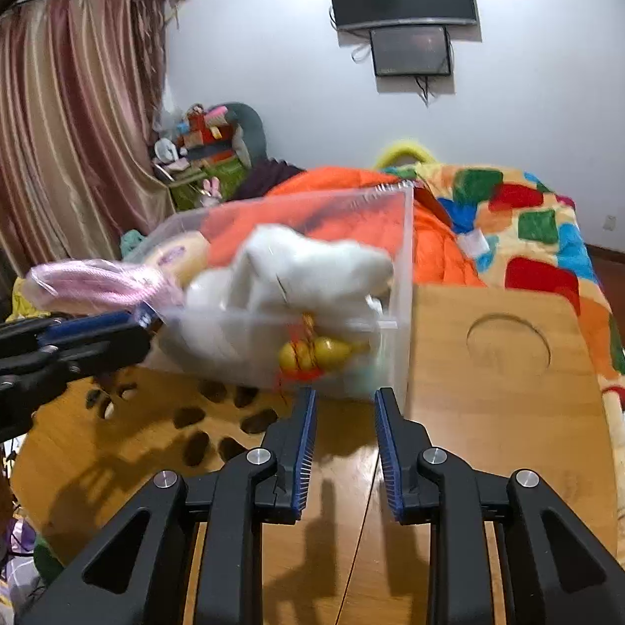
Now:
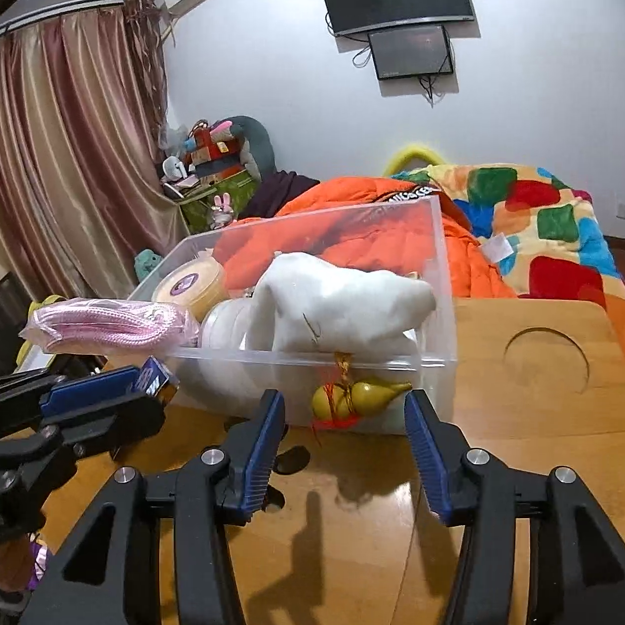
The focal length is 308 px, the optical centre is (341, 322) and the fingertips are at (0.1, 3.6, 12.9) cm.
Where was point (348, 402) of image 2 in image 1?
[311, 356]
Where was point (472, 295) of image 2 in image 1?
[443, 284]
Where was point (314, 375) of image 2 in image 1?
[283, 333]
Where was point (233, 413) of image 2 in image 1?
[208, 375]
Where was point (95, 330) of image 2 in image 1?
[88, 289]
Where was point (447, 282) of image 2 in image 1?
[411, 261]
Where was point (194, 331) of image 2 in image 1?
[178, 295]
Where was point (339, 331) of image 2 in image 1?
[307, 291]
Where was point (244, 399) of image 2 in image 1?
[219, 361]
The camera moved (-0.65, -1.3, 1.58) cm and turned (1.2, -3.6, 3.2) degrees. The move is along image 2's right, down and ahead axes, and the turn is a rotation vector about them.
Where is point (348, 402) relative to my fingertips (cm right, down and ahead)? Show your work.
Same point in image 1: (311, 356)
Lens distortion: small
Without the rotation = (311, 356) rotated by (-1.2, 3.6, -3.2) degrees = (332, 363)
Shift in y = 363 - 402 = -39 px
Pixels from centre = 363 - 322 = 41 px
Depth = (focal length * move down - pixels from centre * move ahead) / shift = (308 * (-1.3) - 41 * 1.58) / (-39) = (-400.4 - 64.78) / (-39) = -465.18 / (-39) = 11.9 cm
Right of the camera = (x - centre x) * depth / focal length = (348 - 341) * 11.9 / 308 = 0.3 cm
Down from the camera = (y - centre y) * depth / focal length = (402 - 322) * 11.9 / 308 = 3.1 cm
From the fingertips = (right, down, depth) - fingertips = (0.3, 3.1, 11.9) - (0.1, 3.6, 12.9) = (0.2, -0.5, -1.0) cm
Is that point where the fingertips would close? yes
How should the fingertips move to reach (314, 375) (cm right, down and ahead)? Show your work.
Same point in image 1: (283, 333)
Lens distortion: small
Without the rotation = (283, 333) rotated by (-1.2, 3.6, -3.2) degrees = (304, 342)
Shift in y = 342 - 375 = -33 px
Pixels from centre = 342 - 322 = 20 px
Depth = (focal length * move down - pixels from centre * move ahead) / shift = (308 * (-1.3) - 20 * 1.58) / (-33) = (-400.4 - 31.6) / (-33) = -432 / (-33) = 13.1 cm
Right of the camera = (x - centre x) * depth / focal length = (314 - 341) * 13.1 / 308 = -1.1 cm
Down from the camera = (y - centre y) * depth / focal length = (375 - 322) * 13.1 / 308 = 2.3 cm
From the fingertips = (right, down, depth) - fingertips = (-1.1, 2.3, 13.1) - (0.1, 3.6, 12.9) = (-1.2, -1.3, 0.2) cm
Is that point where the fingertips would close? maybe
